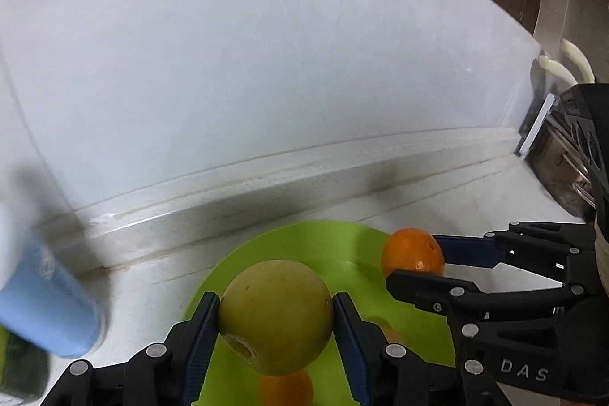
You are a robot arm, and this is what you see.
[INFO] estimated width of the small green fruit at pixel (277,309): 4.6 cm
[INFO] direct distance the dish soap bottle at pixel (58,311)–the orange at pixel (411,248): 21.2 cm
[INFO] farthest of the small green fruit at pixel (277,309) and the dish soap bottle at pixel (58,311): The dish soap bottle
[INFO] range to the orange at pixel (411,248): 14.4 cm
